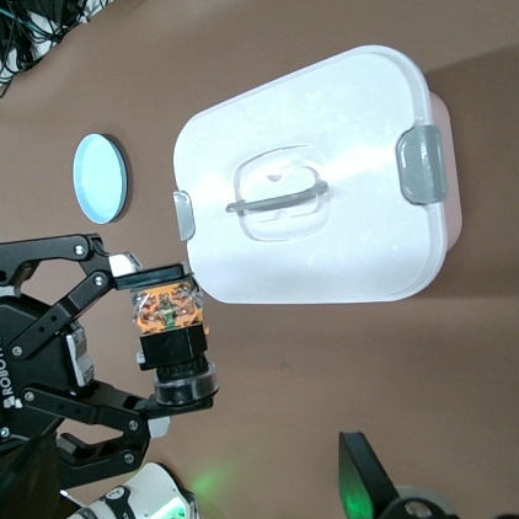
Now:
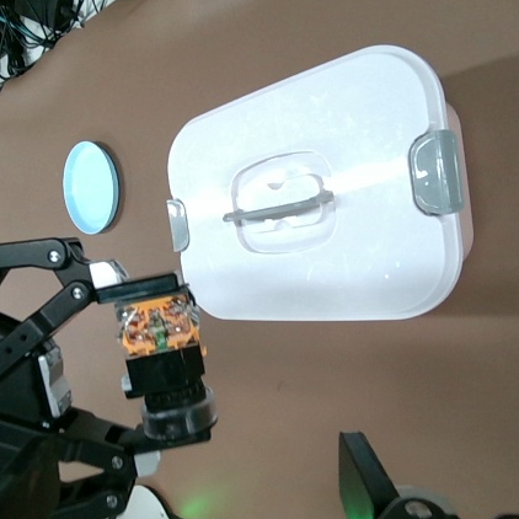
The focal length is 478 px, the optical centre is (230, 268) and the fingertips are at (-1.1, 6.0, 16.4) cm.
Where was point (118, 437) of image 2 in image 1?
[134, 404]
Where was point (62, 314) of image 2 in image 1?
[86, 298]
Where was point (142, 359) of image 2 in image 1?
[153, 336]
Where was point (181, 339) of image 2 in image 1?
[187, 319]
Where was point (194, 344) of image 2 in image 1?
[198, 324]
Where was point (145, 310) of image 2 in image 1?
[156, 295]
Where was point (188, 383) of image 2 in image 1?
[193, 357]
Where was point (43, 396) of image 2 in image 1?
[70, 368]
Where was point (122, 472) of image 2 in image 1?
[137, 434]
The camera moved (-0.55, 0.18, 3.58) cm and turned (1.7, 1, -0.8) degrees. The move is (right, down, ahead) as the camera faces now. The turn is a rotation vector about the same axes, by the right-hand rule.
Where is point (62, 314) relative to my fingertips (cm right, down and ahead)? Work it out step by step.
Same point in image 1: (86, 298)
Lens distortion: small, but the shift is too small to rely on once the turn is undone
Estimated depth ≈ 20.2 cm
Right of the camera = (x - centre x) · depth / focal length = (62 - 230) · 20.2 / 478 = -7.1 cm
Down from the camera = (y - centre y) · depth / focal length = (314 - 268) · 20.2 / 478 = 1.9 cm
Offset = (right, down, depth) - fingertips = (-7.1, 1.9, 20.2) - (-1.1, 6.0, 16.4) = (-6.0, -4.1, 3.8) cm
Between the fingers? no
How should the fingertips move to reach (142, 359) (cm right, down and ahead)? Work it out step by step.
Same point in image 1: (153, 336)
Lens distortion: small
Corrected for the turn = (153, 336) rotated by (-1.7, -1, 0.8) degrees = (143, 350)
Parallax in y = 350 - 359 = -9 px, too small to triangulate
Estimated depth ≈ 19.9 cm
Right of the camera = (x - centre x) · depth / focal length = (142 - 230) · 19.9 / 478 = -3.7 cm
Down from the camera = (y - centre y) · depth / focal length = (359 - 268) · 19.9 / 478 = 3.8 cm
Offset = (right, down, depth) - fingertips = (-3.7, 3.8, 19.9) - (-1.1, 6.0, 16.4) = (-2.6, -2.2, 3.5) cm
Between the fingers? no
